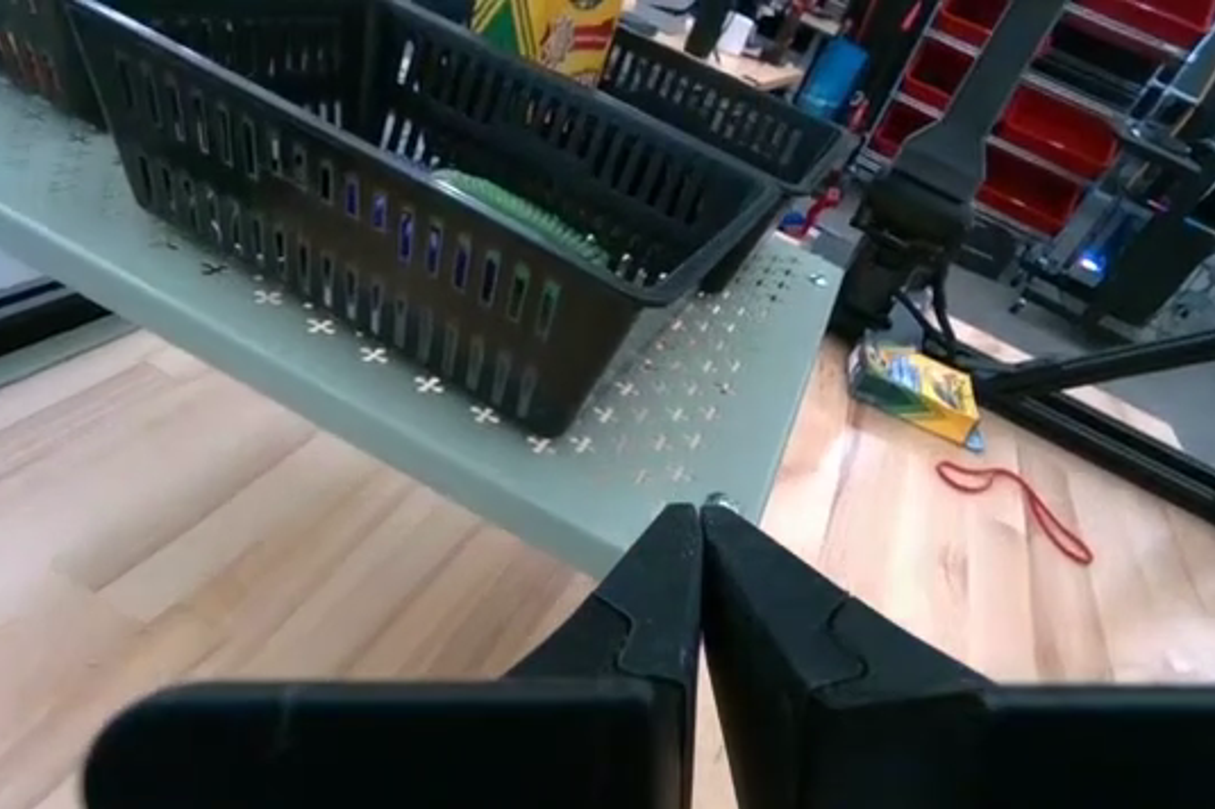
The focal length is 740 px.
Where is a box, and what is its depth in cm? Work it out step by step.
Position in the image: (914, 387)
Edge pixels: (850, 358), (980, 417)
Apparent size = √((980 − 850)² + (417 − 358)²) = 143 px
Physical size ≈ 11.0 cm
Depth = focal length × physical size ÷ apparent size = 740 × 11.0 ÷ 143 = 56.9 cm
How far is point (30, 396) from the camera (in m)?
0.33
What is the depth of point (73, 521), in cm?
28.6
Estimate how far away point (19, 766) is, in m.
0.22
